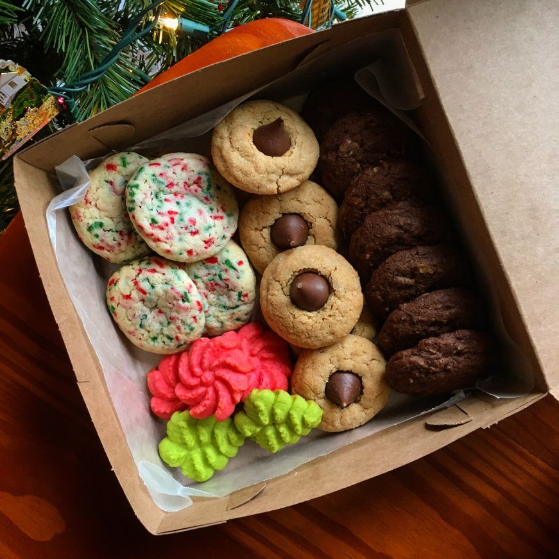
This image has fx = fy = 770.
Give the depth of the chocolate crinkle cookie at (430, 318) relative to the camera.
42.7 centimetres.

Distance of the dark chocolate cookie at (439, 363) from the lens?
42.4 centimetres.

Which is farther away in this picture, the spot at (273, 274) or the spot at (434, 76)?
The spot at (273, 274).

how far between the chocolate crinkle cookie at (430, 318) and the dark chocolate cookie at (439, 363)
2.5 centimetres.

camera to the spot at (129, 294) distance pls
45.4 centimetres.

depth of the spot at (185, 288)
45.4 centimetres.

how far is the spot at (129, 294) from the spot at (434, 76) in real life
21.0 centimetres.

